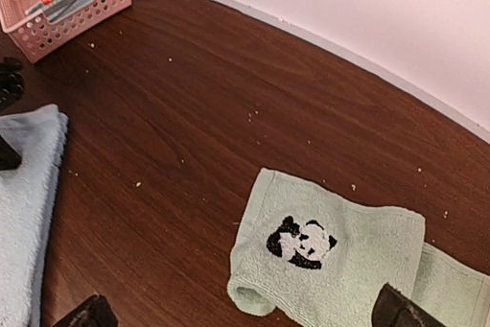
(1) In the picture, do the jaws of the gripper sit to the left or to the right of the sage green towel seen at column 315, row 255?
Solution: left
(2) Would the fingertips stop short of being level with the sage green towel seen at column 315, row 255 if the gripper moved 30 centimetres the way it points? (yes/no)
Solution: no
